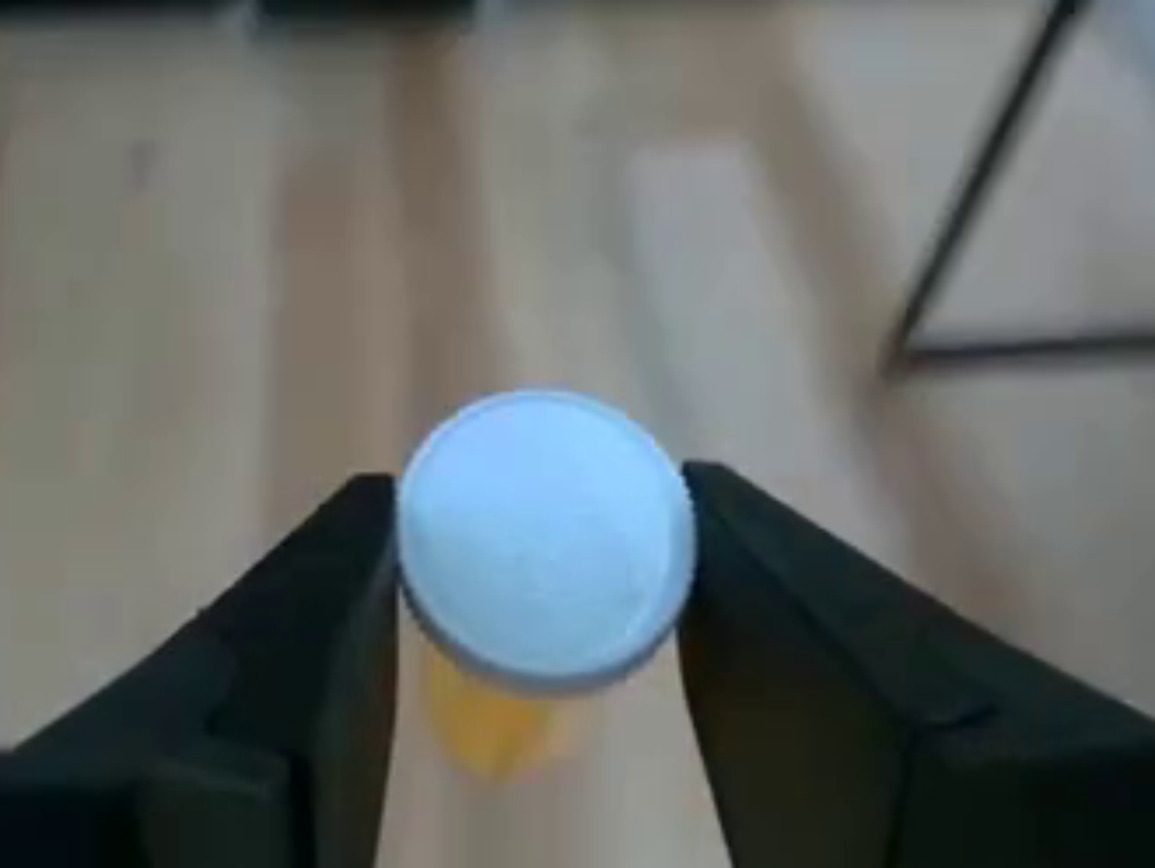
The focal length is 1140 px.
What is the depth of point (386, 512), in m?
0.096
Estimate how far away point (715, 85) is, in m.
0.439
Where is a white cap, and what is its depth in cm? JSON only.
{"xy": [547, 533], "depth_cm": 9.5}
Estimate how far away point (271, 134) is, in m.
0.425
